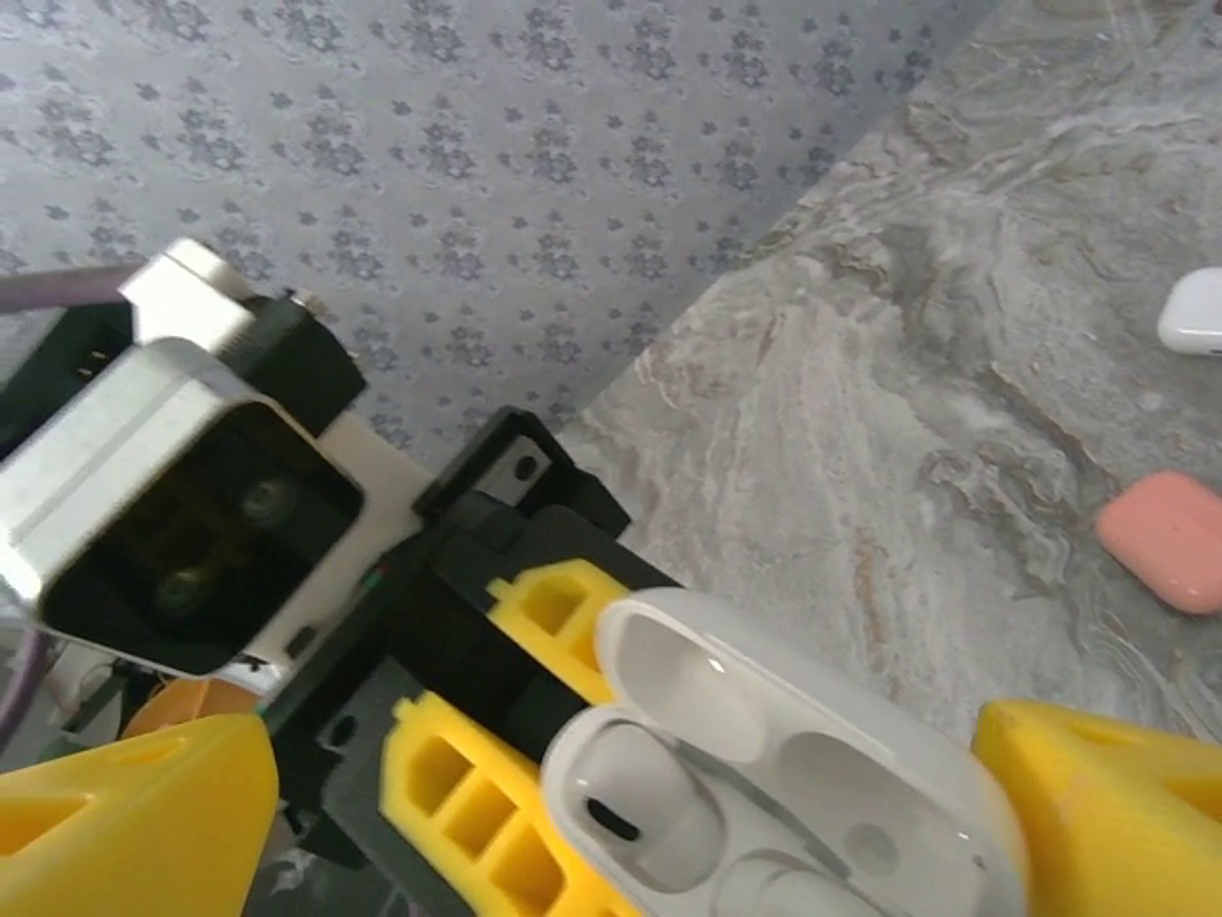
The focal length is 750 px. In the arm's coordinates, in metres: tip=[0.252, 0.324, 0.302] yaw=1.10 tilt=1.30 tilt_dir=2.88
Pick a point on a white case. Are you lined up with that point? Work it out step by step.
White case: at (799, 753)
Going straight down, the gripper lands at: (682, 773)
Error right in the picture: about 0.019 m
Error up in the picture: about -0.004 m
Picture right, in the arm's axes = (cos(yaw), sin(yaw)) = (cos(1.10), sin(1.10)) = (0.454, 0.891)
Picture up, in the arm's axes = (-sin(yaw), cos(yaw)) = (-0.891, 0.454)
Move = error right * picture right + error up * picture up = 0.019 * (0.454, 0.891) + (-0.004) * (-0.891, 0.454) = (0.012, 0.015) m
New position = tip + move = (0.252, 0.324) + (0.012, 0.015) = (0.264, 0.339) m
Distance to move = sqrt(0.012^2 + 0.015^2) = 0.019 m
Lined up (within 0.02 m)? 0.019 < 0.02, so yes
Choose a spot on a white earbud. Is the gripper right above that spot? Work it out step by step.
White earbud: at (634, 797)
Going straight down, the gripper lands at: (682, 773)
Error right in the picture: about -0.007 m
Error up in the picture: about -0.001 m
Picture right, in the arm's axes = (cos(yaw), sin(yaw)) = (cos(1.10), sin(1.10)) = (0.454, 0.891)
Picture up, in the arm's axes = (-sin(yaw), cos(yaw)) = (-0.891, 0.454)
Move = error right * picture right + error up * picture up = -0.007 * (0.454, 0.891) + (-0.001) * (-0.891, 0.454) = (-0.002, -0.007) m
New position = tip + move = (0.252, 0.324) + (-0.002, -0.007) = (0.250, 0.317) m
Distance to move = sqrt((-0.002)^2 + (-0.007)^2) = 0.007 m
Lined up (within 0.02 m)? 0.007 < 0.02, so yes
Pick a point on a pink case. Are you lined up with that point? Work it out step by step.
Pink case: at (1159, 526)
Going straight down, the gripper lands at: (682, 773)
Error right in the picture: about 0.085 m
Error up in the picture: about 0.154 m
Picture right, in the arm's axes = (cos(yaw), sin(yaw)) = (cos(1.10), sin(1.10)) = (0.454, 0.891)
Picture up, in the arm's axes = (-sin(yaw), cos(yaw)) = (-0.891, 0.454)
Move = error right * picture right + error up * picture up = 0.085 * (0.454, 0.891) + 0.154 * (-0.891, 0.454) = (-0.099, 0.146) m
New position = tip + move = (0.252, 0.324) + (-0.099, 0.146) = (0.153, 0.470) m
Distance to move = sqrt((-0.099)^2 + 0.146^2) = 0.176 m
Lined up (within 0.02 m)? 0.176 >= 0.02, so no
